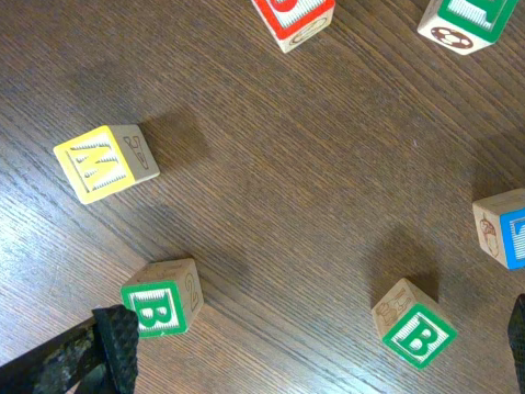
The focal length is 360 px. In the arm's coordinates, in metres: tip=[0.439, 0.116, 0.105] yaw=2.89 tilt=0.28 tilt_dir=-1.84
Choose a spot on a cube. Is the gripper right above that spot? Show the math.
Cube: pixel (106, 159)
Going straight down, the gripper lands at: (310, 221)
Error right in the picture ≈ -0.097 m
Error up in the picture ≈ 0.036 m
Picture right, in the arm's axes = (cos(yaw), sin(yaw)) = (cos(2.89), sin(2.89)) = (-0.969, 0.249)
Picture up, in the arm's axes = (-sin(yaw), cos(yaw)) = (-0.249, -0.969)
Move = error right × picture right + error up × picture up = -0.097 × (-0.969, 0.249) + 0.036 × (-0.249, -0.969) = (0.085, -0.059) m
New position = tip + move = (0.439, 0.116) + (0.085, -0.059) = (0.524, 0.057) m
Length of the move = √(0.085² + (-0.059)²) = 0.103 m
Lined up (within 0.02 m)? 0.103 ≥ 0.02, so no
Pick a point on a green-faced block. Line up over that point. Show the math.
Green-faced block: pixel (418, 334)
Going straight down, the gripper lands at: (310, 221)
Error right in the picture ≈ 0.057 m
Error up in the picture ≈ -0.053 m
Picture right, in the arm's axes = (cos(yaw), sin(yaw)) = (cos(2.89), sin(2.89)) = (-0.969, 0.249)
Picture up, in the arm's axes = (-sin(yaw), cos(yaw)) = (-0.249, -0.969)
Move = error right × picture right + error up × picture up = 0.057 × (-0.969, 0.249) + (-0.053) × (-0.249, -0.969) = (-0.042, 0.066) m
New position = tip + move = (0.439, 0.116) + (-0.042, 0.066) = (0.397, 0.182) m
Length of the move = √((-0.042)² + 0.066²) = 0.078 m
Lined up already (within 0.02 m)? 0.078 ≥ 0.02, so no
